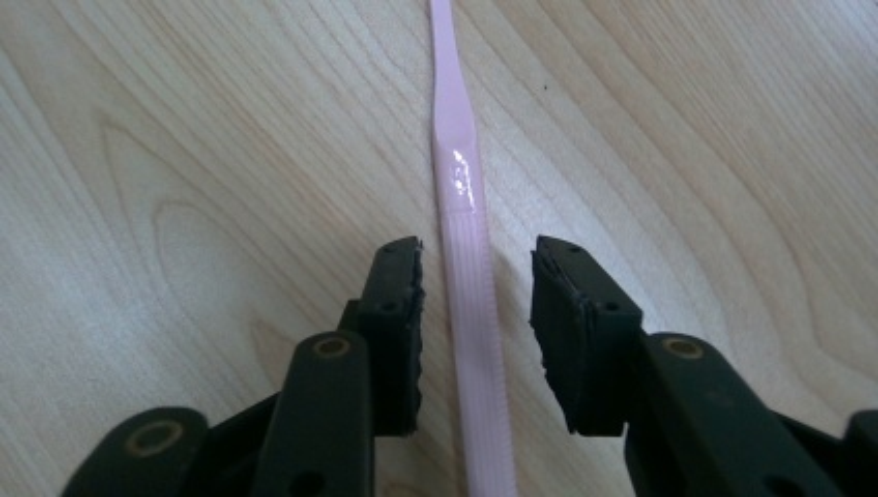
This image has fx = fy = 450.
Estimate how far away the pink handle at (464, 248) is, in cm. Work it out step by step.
True size ≈ 1.3 cm
Opposite edges: (444, 251), (489, 246)
Size in pixels = √((489 − 444)² + (251 − 246)²) = 45 px
Depth = focal length × true size ÷ size in pixels = 450 × 1.3 ÷ 45 = 13.0 cm
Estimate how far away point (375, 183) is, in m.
0.13
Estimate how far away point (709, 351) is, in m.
0.07
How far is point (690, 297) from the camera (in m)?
0.13
